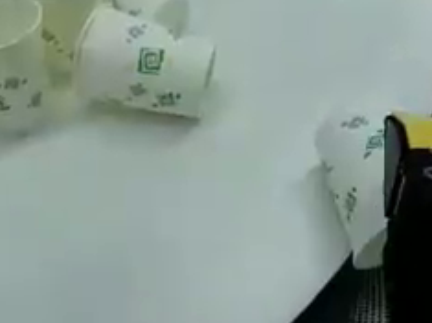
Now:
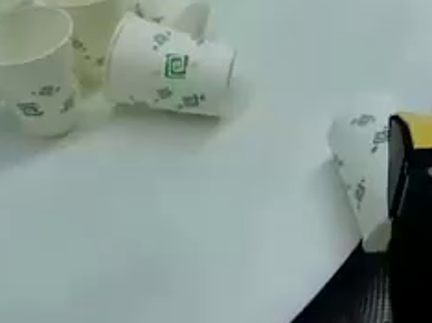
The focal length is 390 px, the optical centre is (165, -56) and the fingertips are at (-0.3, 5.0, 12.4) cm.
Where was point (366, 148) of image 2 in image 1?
[358, 154]
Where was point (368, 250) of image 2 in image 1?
[359, 267]
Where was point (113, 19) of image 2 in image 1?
[85, 9]
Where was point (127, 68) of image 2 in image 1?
[99, 62]
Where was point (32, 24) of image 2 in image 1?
out of view
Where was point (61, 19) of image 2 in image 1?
[30, 7]
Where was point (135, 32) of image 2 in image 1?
[108, 23]
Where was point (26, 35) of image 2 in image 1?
out of view
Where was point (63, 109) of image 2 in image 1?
[31, 103]
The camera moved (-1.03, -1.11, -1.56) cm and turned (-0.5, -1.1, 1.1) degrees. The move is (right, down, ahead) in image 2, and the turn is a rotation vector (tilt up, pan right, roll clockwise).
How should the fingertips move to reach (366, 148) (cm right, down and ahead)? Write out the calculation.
Same point in image 1: (358, 154)
Lens distortion: too large to triangulate
Depth ≈ 17.3 cm
Right of the camera ≈ 11.1 cm
Down from the camera ≈ 11.3 cm
Offset = (right, down, depth) - fingertips = (11.1, 11.3, 17.3) - (-0.3, 5.0, 12.4) = (11.4, 6.3, 4.9) cm
Is that point where the fingertips would close? no
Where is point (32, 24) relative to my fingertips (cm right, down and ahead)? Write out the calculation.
Same point in image 1: out of view, so can't triangulate
Depth ≈ 28.9 cm
Right of the camera ≈ -10.5 cm
Down from the camera ≈ 6.3 cm
Offset = (right, down, depth) - fingertips = (-10.5, 6.3, 28.9) - (-0.3, 5.0, 12.4) = (-10.2, 1.3, 16.5) cm
Is that point where the fingertips would close? no
